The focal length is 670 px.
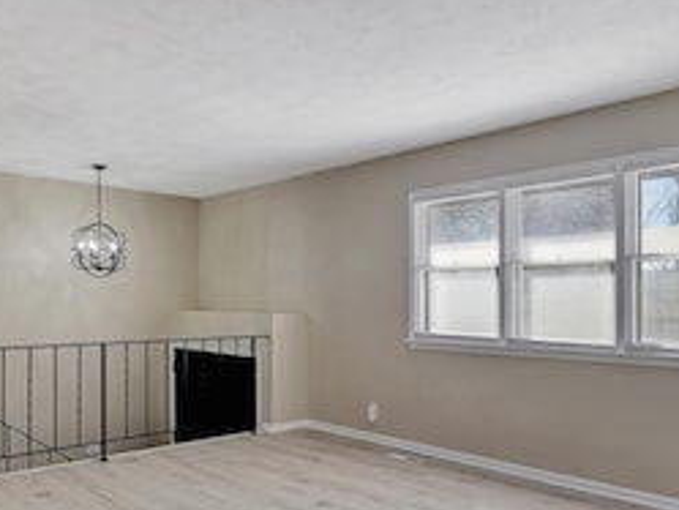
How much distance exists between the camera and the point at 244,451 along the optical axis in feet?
18.4

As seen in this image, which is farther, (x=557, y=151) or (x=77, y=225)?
(x=77, y=225)

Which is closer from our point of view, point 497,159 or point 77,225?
point 497,159

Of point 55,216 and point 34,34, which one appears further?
point 55,216

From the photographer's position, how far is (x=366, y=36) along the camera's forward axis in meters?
3.24

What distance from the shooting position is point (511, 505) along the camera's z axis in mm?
4018

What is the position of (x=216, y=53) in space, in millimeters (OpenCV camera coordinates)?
(-608, -1011, 3490)

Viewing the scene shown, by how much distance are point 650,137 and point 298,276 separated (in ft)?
12.2

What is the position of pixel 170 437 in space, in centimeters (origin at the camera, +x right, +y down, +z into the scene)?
(-197, 218, 797)

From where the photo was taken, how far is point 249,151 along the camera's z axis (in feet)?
18.7

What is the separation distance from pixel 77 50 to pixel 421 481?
3.40 metres

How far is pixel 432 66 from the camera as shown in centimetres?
364

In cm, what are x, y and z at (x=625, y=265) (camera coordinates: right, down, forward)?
(181, 8, 413)

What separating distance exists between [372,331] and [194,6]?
3.60 meters

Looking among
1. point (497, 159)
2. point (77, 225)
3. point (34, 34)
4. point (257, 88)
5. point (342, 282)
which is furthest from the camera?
point (77, 225)

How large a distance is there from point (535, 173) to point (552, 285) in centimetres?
80

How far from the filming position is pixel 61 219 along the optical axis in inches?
289

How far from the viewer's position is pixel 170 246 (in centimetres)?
819

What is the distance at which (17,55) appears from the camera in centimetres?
358

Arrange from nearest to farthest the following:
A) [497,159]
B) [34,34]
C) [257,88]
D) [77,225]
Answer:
[34,34]
[257,88]
[497,159]
[77,225]

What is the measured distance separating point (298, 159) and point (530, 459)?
318 centimetres

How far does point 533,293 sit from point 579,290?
40 cm

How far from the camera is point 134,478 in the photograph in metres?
4.77
